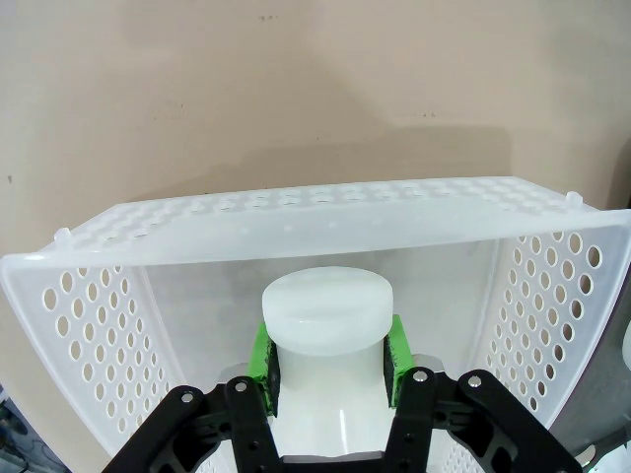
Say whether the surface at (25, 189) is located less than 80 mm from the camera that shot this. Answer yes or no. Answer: No.
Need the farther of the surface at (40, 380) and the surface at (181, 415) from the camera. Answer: The surface at (40, 380).
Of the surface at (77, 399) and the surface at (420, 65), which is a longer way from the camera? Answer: The surface at (420, 65).
